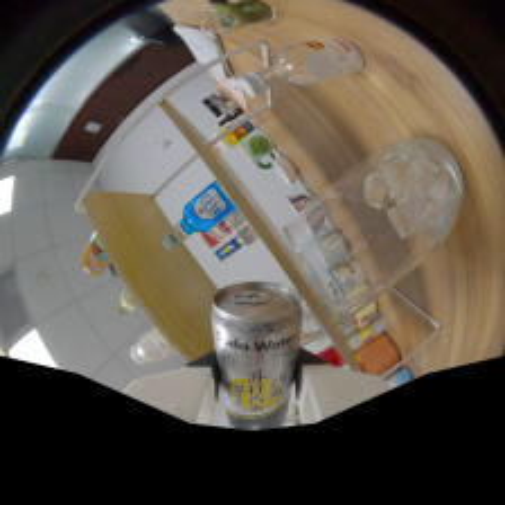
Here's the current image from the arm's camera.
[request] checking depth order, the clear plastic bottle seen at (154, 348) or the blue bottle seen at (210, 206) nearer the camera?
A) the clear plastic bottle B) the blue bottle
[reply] B
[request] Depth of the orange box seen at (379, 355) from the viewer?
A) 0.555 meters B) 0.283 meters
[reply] A
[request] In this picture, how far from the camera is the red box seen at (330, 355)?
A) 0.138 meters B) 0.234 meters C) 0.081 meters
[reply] B
